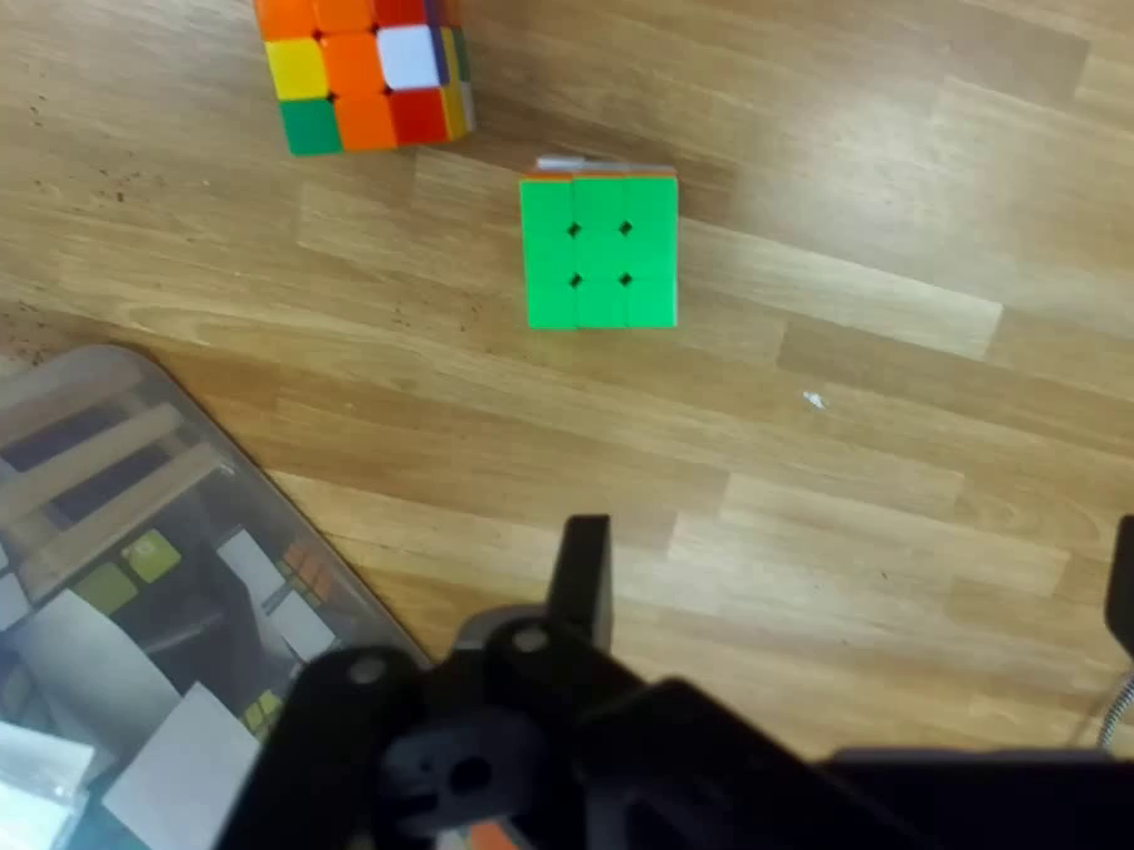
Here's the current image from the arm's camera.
Q1. Which horizontal direction in the image must a gripper holding the green-topped puzzle cube at 595,208 go to deliver it to the patchwork cube at 366,47, left or right?
(a) right
(b) left
A1. (b)

Q2. From the camera's view, the space between the green-topped puzzle cube at 595,208 and the patchwork cube at 366,47 lies on which side of the green-topped puzzle cube at 595,208, right or left?
(a) left
(b) right
A2. (a)

